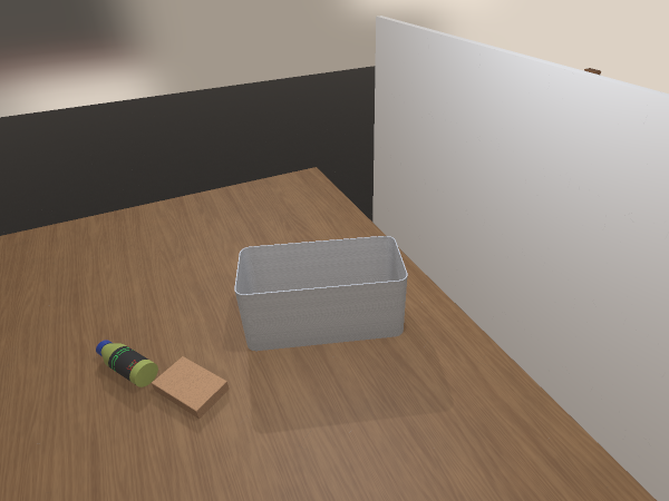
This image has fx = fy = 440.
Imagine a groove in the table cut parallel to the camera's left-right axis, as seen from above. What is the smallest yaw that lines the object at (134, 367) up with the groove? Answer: 34 degrees
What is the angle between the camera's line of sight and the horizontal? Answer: 35 degrees
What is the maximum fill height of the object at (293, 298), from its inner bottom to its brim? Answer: 145 mm
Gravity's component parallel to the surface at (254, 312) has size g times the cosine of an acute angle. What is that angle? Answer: 0 degrees
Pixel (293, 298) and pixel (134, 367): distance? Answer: 305 mm
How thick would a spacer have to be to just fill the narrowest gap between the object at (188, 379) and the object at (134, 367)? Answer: 21 mm
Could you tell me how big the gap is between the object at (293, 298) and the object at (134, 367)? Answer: 163 mm
